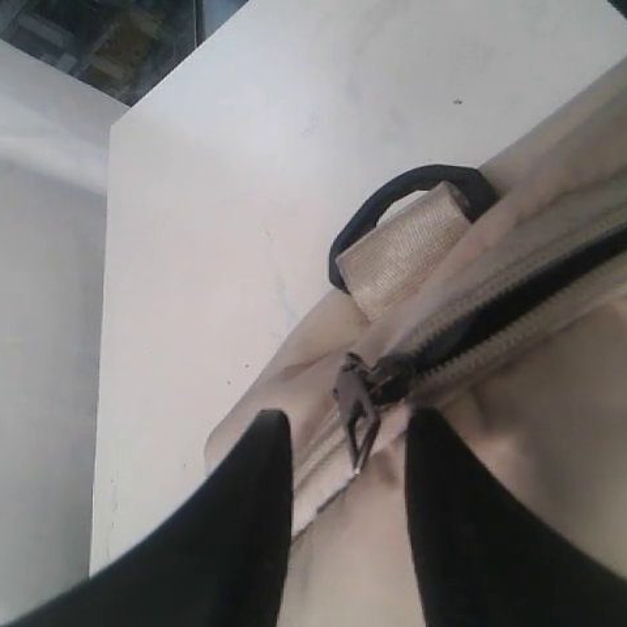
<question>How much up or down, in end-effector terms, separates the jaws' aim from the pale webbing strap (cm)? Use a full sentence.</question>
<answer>In the tool frame, the up-or-down offset from the tool line to the pale webbing strap is 2.0 centimetres up.</answer>
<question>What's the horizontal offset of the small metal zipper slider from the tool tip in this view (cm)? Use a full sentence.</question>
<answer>The left/right gap between the gripper fingers and the small metal zipper slider measures 0.3 centimetres to the right.</answer>
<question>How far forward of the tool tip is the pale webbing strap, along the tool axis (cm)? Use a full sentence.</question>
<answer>Counting only the direction the gripper points, the pale webbing strap is ahead of the jaw tips by 5.0 centimetres.</answer>
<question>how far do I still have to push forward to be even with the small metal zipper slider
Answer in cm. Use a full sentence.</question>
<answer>Measured along the approach axis, the fingertips are short of the small metal zipper slider by 0.6 centimetres.</answer>
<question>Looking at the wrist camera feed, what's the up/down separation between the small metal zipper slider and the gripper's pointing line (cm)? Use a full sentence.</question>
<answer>The tool-frame vertical offset from the gripper line to the small metal zipper slider comes out to 1.0 centimetres up.</answer>
